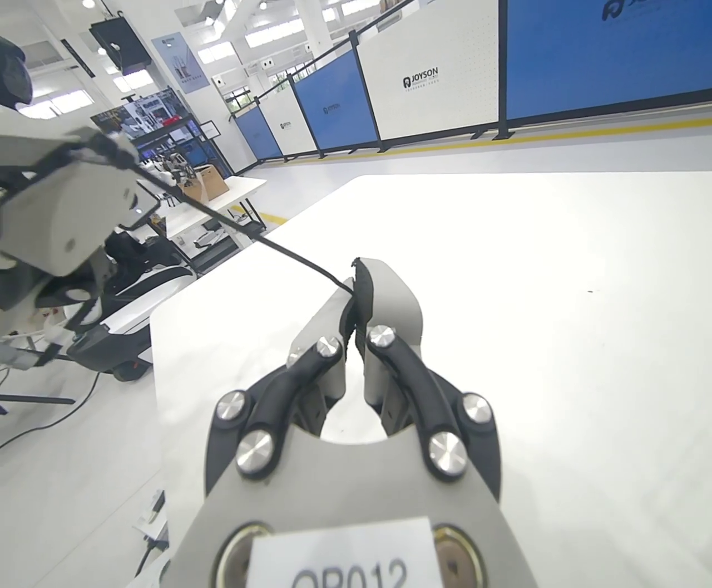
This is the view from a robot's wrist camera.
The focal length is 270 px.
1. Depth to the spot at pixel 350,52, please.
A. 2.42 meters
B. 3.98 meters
A. 2.42 meters
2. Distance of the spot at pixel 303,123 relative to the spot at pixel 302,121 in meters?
0.03 meters
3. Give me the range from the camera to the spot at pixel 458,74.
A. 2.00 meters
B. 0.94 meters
A. 2.00 meters
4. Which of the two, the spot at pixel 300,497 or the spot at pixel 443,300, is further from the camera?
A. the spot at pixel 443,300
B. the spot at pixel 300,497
A. the spot at pixel 443,300
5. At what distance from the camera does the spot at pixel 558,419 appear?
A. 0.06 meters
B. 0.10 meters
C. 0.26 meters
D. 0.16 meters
D. 0.16 meters
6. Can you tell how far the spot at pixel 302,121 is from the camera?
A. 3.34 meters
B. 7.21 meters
A. 3.34 meters
